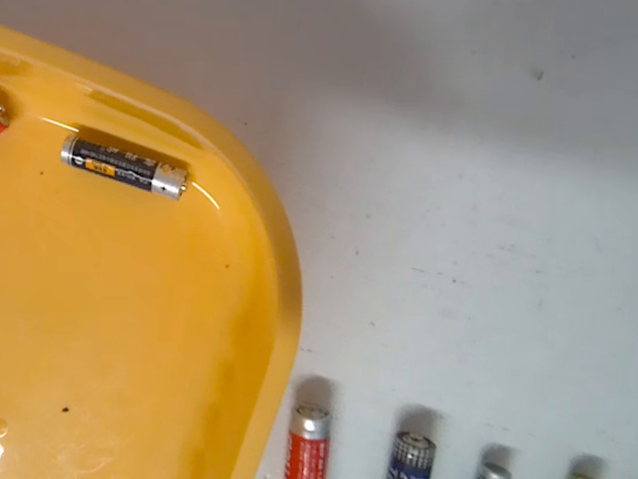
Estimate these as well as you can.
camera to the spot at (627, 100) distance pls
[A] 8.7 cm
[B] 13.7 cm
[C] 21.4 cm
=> [C] 21.4 cm
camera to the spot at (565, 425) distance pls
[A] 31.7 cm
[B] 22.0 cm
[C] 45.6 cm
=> [B] 22.0 cm
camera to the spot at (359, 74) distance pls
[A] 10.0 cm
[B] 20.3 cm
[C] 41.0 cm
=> [B] 20.3 cm
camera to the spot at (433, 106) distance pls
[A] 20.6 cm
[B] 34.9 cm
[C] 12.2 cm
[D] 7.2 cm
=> [A] 20.6 cm
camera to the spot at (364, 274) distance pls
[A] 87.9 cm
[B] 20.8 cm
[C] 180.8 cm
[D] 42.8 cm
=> [B] 20.8 cm
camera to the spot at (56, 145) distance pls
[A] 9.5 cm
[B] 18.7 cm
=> [B] 18.7 cm
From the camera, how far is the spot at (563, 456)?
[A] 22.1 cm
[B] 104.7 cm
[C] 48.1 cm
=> [A] 22.1 cm
